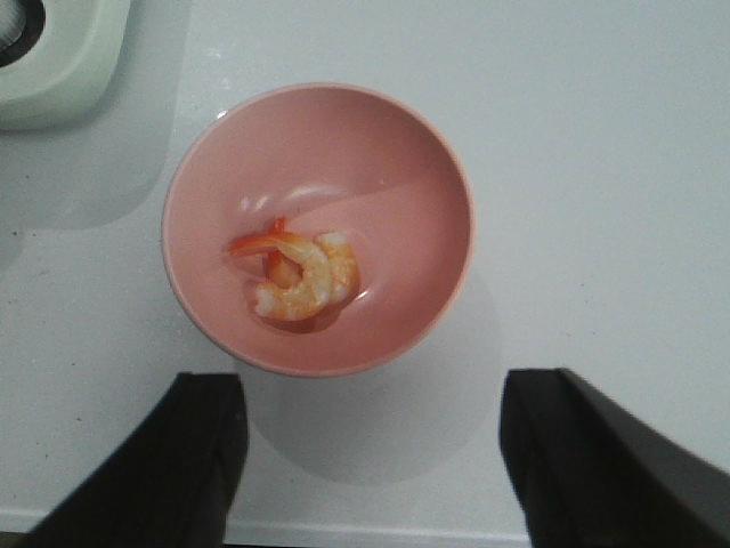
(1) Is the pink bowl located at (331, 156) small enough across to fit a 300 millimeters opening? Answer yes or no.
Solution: Yes.
